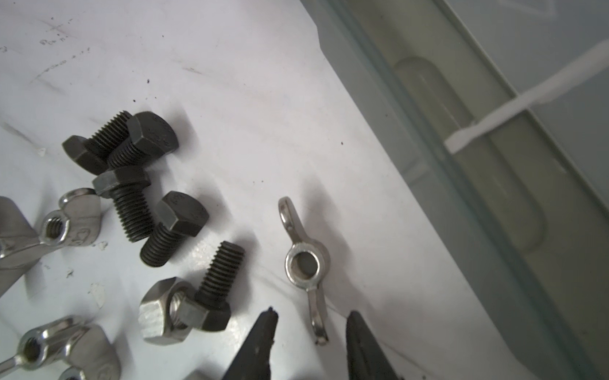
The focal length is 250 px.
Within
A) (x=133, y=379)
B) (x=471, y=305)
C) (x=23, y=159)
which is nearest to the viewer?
(x=471, y=305)

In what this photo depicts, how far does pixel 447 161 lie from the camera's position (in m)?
0.067

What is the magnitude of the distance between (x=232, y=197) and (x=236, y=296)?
0.046m

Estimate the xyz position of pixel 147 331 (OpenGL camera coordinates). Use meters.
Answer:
(-0.065, -0.055, -0.104)

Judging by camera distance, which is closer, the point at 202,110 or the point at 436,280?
the point at 436,280

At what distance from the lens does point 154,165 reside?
141 mm

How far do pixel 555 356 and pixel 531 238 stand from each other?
54 millimetres

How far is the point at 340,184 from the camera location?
0.397ft

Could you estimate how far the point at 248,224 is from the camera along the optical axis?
0.416 ft

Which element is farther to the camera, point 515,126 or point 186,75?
point 186,75

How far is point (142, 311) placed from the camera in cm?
10.6

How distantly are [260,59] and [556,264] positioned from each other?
6.54 inches

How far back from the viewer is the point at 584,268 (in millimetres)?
98

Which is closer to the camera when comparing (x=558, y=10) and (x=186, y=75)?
(x=558, y=10)

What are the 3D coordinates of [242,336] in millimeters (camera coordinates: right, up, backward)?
(-30, -66, -120)

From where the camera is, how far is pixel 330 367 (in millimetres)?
111

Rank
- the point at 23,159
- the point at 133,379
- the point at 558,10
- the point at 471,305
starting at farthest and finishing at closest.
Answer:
the point at 23,159 → the point at 133,379 → the point at 471,305 → the point at 558,10

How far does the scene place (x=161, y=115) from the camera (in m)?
0.145

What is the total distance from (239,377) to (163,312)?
0.058m

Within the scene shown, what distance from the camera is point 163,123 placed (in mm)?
133

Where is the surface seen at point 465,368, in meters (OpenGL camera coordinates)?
(0.067, -0.070, -0.102)

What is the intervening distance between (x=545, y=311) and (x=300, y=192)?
3.66 inches

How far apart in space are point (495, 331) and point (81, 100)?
25.3cm
